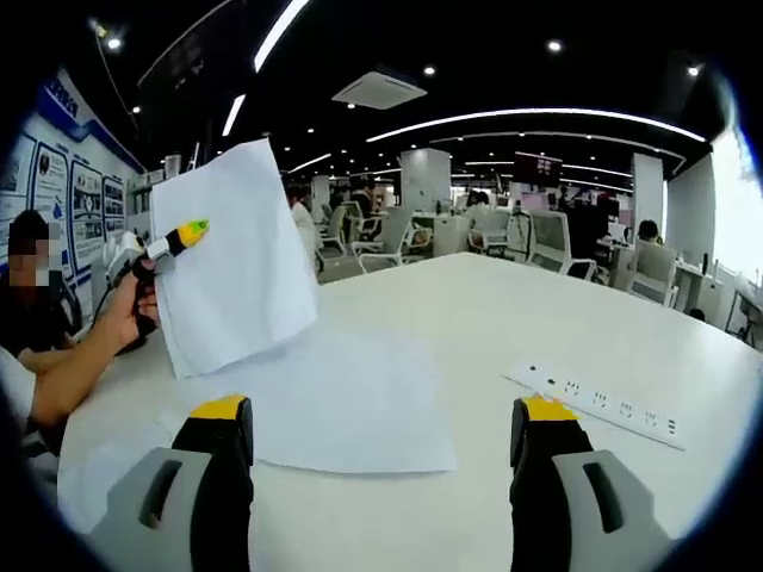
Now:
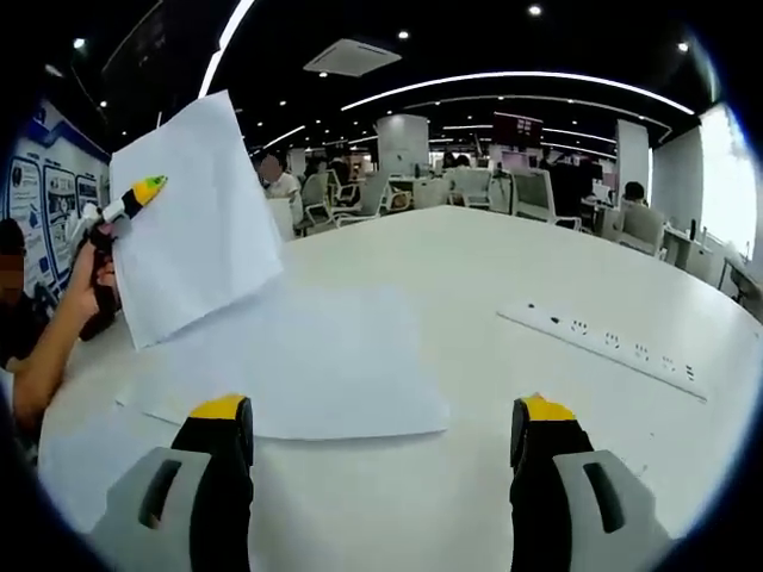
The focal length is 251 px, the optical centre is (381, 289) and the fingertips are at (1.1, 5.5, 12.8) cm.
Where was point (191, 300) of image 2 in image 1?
[231, 340]
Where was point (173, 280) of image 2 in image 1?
[216, 321]
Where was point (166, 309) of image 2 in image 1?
[207, 345]
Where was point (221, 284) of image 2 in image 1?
[260, 328]
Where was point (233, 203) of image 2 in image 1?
[273, 253]
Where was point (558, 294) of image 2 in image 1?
[562, 353]
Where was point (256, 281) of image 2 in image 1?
[294, 328]
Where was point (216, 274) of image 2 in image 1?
[255, 319]
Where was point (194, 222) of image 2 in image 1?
[239, 271]
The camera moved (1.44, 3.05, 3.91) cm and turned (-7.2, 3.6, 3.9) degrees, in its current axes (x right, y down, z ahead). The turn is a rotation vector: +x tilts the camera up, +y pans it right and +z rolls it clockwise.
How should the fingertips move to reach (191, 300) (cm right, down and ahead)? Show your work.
In image 1: (231, 340)
Lens distortion: too large to triangulate
Depth ~ 20.8 cm
Right of the camera ~ -20.0 cm
Down from the camera ~ 1.2 cm
Offset = (right, down, depth) - fingertips = (-20.0, 1.2, 20.8) - (1.1, 5.5, 12.8) = (-21.1, -4.3, 8.0) cm
Between the fingers? no
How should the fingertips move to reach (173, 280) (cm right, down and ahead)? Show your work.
In image 1: (216, 321)
Lens distortion: too large to triangulate
Depth ~ 19.8 cm
Right of the camera ~ -22.1 cm
Down from the camera ~ -0.9 cm
Offset = (right, down, depth) - fingertips = (-22.1, -0.9, 19.8) - (1.1, 5.5, 12.8) = (-23.2, -6.4, 7.0) cm
Between the fingers? no
